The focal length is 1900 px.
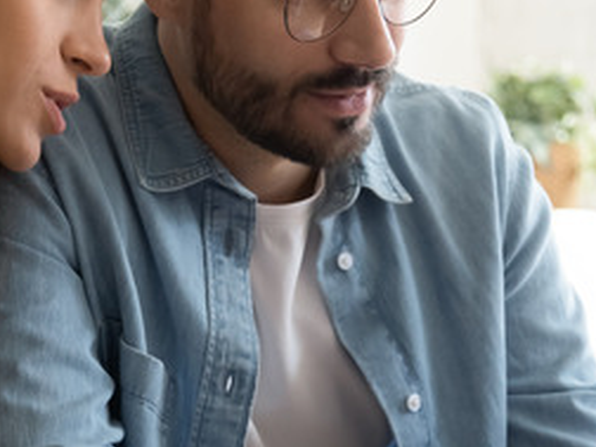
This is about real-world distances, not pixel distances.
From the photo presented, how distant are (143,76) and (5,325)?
34cm

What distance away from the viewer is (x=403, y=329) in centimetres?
163

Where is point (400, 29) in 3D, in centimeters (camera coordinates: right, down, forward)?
(9, -17, 170)

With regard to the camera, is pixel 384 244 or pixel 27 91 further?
pixel 384 244

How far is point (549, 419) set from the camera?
1.67m

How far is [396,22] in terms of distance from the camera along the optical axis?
1.68m

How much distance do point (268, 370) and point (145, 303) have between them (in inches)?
5.0

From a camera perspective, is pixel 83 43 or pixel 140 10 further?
pixel 140 10

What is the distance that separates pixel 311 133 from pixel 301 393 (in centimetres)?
22

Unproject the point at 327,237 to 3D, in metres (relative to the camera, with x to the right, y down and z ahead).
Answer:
(0.03, 0.01, 1.65)

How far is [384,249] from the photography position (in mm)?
1670

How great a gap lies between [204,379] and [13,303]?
192mm

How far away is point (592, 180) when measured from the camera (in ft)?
12.1

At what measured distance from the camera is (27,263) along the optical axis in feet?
4.78

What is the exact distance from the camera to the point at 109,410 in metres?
1.52

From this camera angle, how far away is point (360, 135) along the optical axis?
64.8 inches

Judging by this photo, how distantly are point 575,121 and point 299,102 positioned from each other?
2064mm

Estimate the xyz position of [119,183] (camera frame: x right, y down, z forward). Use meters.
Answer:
(-0.15, -0.03, 1.58)

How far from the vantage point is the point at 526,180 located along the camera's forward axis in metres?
1.76

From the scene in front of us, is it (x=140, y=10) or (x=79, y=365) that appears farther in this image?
(x=140, y=10)

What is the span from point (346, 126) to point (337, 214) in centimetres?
8
